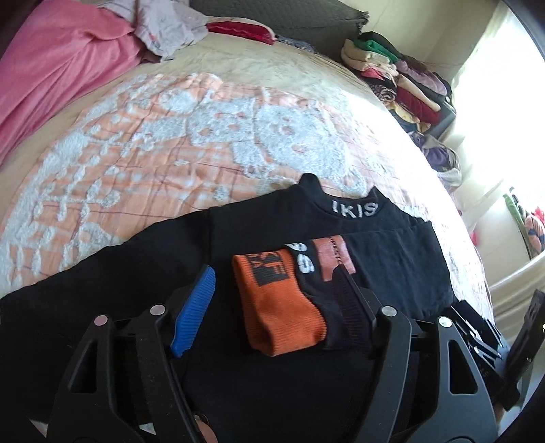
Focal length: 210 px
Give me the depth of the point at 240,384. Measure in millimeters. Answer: Roughly 110 millimeters
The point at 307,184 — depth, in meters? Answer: Roughly 0.233 meters
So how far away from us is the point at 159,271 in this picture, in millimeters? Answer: Roughly 140 millimeters
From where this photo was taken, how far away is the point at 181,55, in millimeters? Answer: Roughly 480 millimeters
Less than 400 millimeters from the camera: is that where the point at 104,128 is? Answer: Yep
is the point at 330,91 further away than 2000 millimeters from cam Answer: Nope
